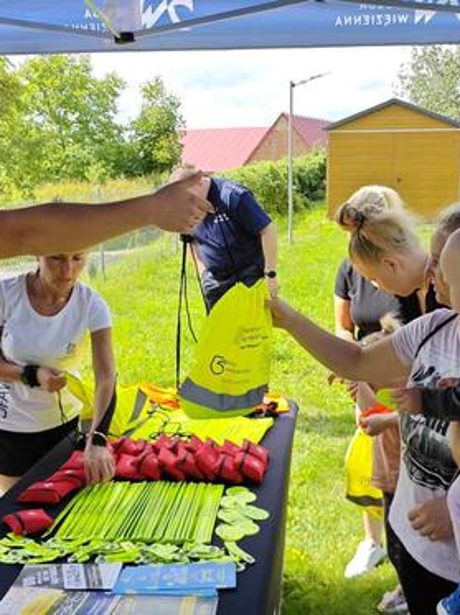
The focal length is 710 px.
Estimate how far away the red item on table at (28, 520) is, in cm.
187.2
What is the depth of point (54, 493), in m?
2.059
